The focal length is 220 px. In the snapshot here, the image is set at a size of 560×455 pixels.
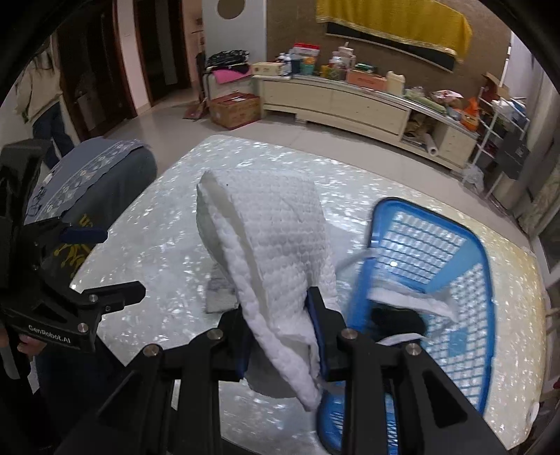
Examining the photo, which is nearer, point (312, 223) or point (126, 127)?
point (312, 223)

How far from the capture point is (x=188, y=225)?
0.36 metres

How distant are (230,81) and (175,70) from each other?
7.135 ft

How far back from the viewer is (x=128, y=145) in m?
0.61

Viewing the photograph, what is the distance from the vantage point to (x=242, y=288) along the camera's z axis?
82 mm

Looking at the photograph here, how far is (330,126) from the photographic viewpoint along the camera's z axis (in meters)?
1.51

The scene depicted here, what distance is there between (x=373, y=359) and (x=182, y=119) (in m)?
2.30

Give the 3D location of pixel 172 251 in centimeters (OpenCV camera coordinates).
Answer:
(-18.4, 2.2, 33.1)

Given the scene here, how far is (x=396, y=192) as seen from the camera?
42.5cm

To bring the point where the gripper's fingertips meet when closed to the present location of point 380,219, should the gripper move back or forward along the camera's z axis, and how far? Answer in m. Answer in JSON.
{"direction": "forward", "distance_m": 0.101}

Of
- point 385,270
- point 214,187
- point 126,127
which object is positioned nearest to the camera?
point 214,187

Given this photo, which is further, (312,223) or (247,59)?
(247,59)

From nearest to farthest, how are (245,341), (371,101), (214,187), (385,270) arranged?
(245,341)
(214,187)
(385,270)
(371,101)

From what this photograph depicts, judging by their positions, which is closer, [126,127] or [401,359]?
[401,359]

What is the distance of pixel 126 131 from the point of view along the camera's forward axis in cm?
176.0

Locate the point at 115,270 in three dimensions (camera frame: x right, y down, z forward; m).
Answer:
(-0.304, 0.059, 0.303)

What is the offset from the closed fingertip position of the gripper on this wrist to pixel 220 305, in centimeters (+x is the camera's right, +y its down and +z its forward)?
(-8.6, 5.6, 15.1)

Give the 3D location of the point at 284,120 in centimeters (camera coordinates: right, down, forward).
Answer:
(2.2, -95.3, 155.5)

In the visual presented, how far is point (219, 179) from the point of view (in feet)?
0.32

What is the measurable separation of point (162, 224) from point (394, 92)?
1542 millimetres

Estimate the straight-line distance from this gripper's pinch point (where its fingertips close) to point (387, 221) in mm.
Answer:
178

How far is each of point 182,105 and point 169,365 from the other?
110.19 inches

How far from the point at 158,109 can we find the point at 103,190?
239.5 cm

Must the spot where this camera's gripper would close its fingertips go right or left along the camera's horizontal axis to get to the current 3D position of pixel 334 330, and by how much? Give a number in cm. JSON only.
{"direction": "right", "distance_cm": 2.1}

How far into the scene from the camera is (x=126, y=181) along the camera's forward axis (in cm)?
57.9

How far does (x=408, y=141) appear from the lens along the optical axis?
4.222 feet

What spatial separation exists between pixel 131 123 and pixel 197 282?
110.60 inches
